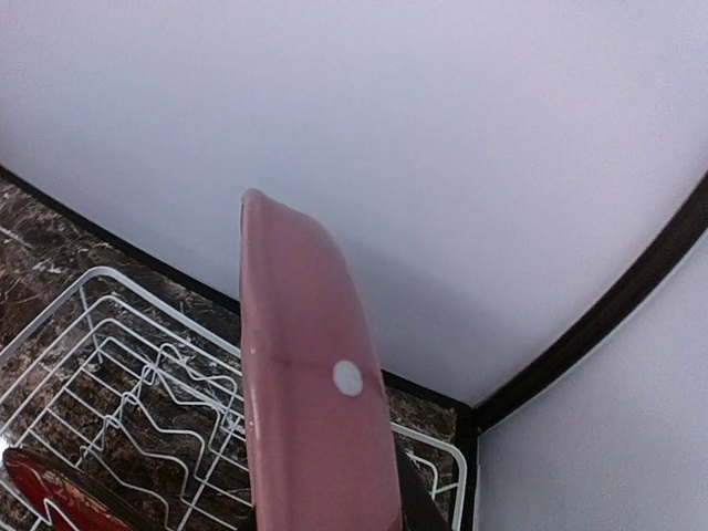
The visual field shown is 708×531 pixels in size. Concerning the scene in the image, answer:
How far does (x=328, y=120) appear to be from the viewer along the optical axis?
355mm

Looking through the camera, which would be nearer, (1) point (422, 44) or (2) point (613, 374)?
(1) point (422, 44)

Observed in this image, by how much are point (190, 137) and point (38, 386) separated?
32.7 centimetres

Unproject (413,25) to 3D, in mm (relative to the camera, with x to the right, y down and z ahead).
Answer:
(61, -212, 285)

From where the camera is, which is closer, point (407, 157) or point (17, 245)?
point (407, 157)

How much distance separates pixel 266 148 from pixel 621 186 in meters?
0.378

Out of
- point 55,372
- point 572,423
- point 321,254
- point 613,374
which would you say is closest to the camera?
point 321,254

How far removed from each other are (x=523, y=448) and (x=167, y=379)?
18.03 inches

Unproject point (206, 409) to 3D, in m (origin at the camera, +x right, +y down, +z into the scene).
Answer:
(-0.149, 0.155, 0.373)

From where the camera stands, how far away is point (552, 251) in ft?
1.232

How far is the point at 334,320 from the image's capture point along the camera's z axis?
7.0 cm

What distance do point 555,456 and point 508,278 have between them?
0.227 metres

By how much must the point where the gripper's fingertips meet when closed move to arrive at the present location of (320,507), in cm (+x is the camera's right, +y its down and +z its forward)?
(-0.4, -1.8, -4.8)

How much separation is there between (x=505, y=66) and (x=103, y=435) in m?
0.517

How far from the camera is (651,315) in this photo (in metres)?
0.325

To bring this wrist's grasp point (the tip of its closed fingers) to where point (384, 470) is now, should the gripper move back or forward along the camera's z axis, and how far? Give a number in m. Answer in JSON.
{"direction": "back", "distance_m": 0.039}

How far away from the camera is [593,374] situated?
379 mm

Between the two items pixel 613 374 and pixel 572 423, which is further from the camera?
pixel 572 423

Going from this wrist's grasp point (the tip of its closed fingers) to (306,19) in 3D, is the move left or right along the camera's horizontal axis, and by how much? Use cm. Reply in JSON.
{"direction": "left", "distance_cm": 3.4}

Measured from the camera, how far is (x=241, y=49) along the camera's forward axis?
0.327 metres

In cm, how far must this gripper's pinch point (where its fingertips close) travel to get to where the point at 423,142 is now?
31.5

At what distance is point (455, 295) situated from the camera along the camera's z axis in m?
0.438

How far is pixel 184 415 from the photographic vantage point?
1.172ft

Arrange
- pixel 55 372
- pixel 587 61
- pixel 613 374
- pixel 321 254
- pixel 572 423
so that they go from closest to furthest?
pixel 321 254 < pixel 587 61 < pixel 55 372 < pixel 613 374 < pixel 572 423

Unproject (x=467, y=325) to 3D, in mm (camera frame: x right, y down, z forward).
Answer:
(156, 74, 459)

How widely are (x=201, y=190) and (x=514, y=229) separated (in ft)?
1.188

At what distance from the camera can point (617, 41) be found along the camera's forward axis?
0.238 meters
